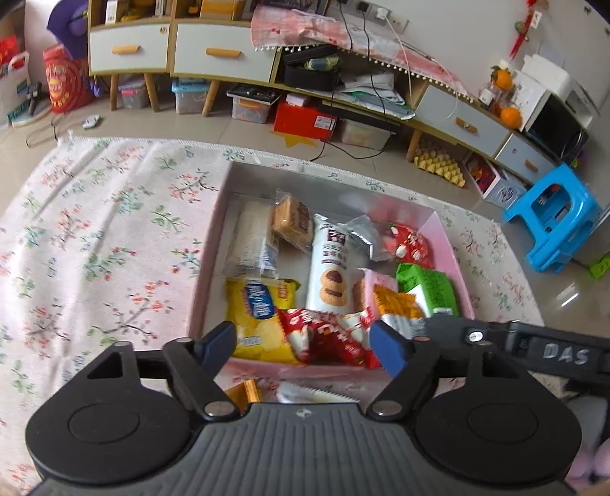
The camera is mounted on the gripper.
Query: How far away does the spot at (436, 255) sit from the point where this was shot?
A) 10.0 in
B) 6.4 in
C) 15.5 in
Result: A
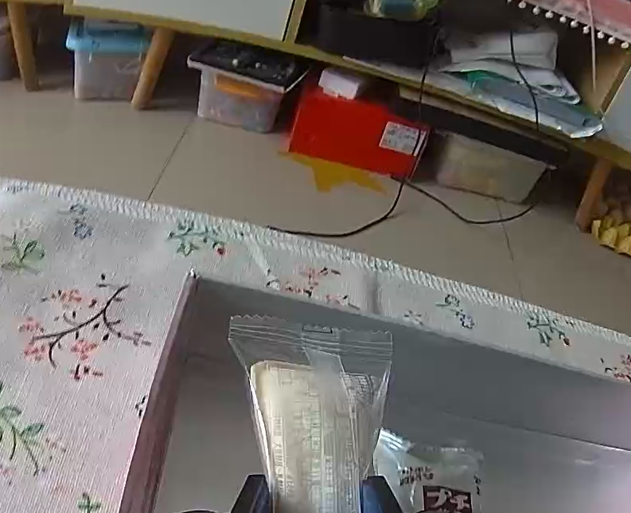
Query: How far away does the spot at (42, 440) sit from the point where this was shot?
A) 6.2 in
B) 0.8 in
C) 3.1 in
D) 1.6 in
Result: A
